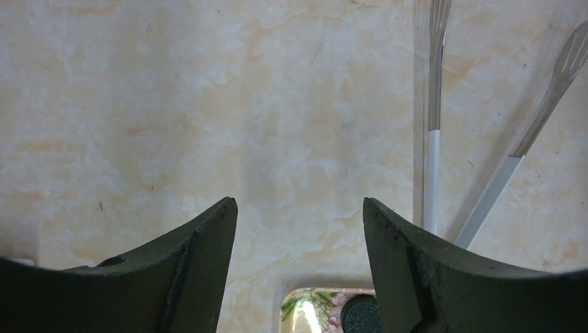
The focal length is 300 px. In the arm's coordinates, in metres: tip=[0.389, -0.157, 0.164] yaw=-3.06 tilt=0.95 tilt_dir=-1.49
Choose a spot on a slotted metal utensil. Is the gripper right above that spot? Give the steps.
Slotted metal utensil: at (572, 57)
Going straight down, the gripper lands at: (300, 198)
Gap right in the picture ~ 0.268 m
Gap up in the picture ~ 0.139 m
Picture right, in the arm's axes = (cos(yaw), sin(yaw)) = (cos(-3.06), sin(-3.06)) = (-0.997, -0.082)
Picture up, in the arm's axes = (-sin(yaw), cos(yaw)) = (0.082, -0.997)
Move = gap right * picture right + gap up * picture up = 0.268 * (-0.997, -0.082) + 0.139 * (0.082, -0.997) = (-0.256, -0.161) m
New position = tip + move = (0.389, -0.157) + (-0.256, -0.161) = (0.133, -0.318) m
Distance to move = sqrt((-0.256)**2 + (-0.161)**2) = 0.302 m
Lined up (within 0.02 m)? 0.302 >= 0.02, so no
